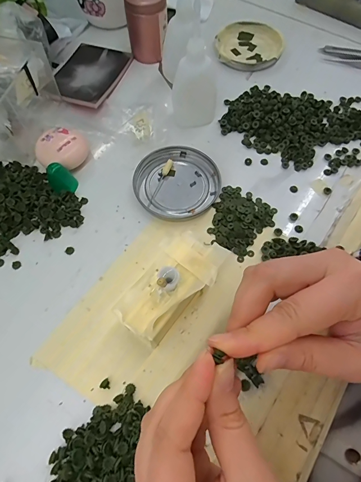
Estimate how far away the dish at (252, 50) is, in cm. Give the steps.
Edges: (214, 45), (283, 45)
Real size ~ 8.4 cm
Size in pixels = 283 - 214 = 69 px
Focal length ~ 320 px
Distance = focal length * real size / size in pixels = 320 * 8.4 / 69 = 39.0 cm
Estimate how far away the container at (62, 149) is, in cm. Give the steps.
Edges: (34, 149), (89, 149)
Real size ~ 5.2 cm
Size in pixels = 89 - 34 = 55 px
Distance = focal length * real size / size in pixels = 320 * 5.2 / 55 = 30.3 cm
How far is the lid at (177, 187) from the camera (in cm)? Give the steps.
Edges: (132, 183), (221, 183)
Real size ~ 8.4 cm
Size in pixels = 221 - 132 = 89 px
Distance = focal length * real size / size in pixels = 320 * 8.4 / 89 = 30.2 cm
